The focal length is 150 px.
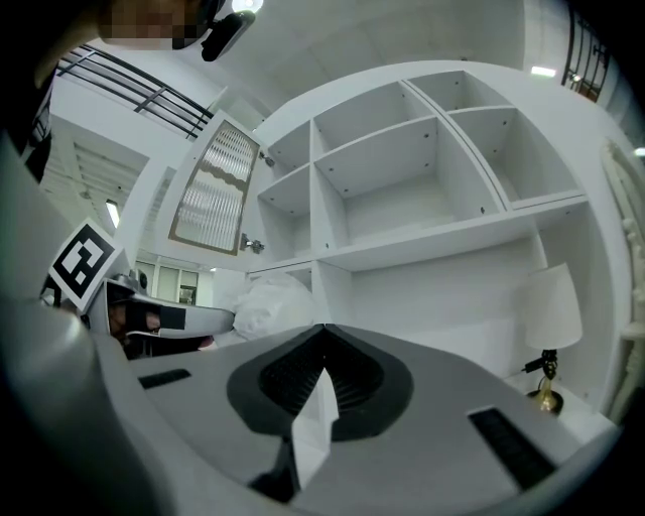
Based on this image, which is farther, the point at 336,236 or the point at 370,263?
the point at 336,236

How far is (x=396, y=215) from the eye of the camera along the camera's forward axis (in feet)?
1.713

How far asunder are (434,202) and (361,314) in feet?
1.588

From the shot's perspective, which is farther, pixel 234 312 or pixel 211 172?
pixel 211 172

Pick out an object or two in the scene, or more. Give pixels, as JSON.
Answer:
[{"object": "white shade", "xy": [553, 308]}, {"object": "pack", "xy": [269, 303]}]

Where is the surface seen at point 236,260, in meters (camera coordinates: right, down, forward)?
(-0.287, 0.023, 0.462)

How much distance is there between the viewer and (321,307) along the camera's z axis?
1.101 feet

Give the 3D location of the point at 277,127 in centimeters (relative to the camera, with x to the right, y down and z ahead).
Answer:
(-50.4, -139.6, 136.4)

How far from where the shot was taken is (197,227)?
1.207ft

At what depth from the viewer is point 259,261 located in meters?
0.544

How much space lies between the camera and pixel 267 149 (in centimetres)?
67.7

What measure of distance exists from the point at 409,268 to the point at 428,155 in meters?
0.391

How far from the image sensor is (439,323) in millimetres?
378

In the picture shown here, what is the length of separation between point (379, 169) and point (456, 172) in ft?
0.832

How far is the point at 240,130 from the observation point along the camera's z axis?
0.539 metres

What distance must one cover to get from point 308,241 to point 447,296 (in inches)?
22.98

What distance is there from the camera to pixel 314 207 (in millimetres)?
405

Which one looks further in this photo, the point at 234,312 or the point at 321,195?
the point at 321,195
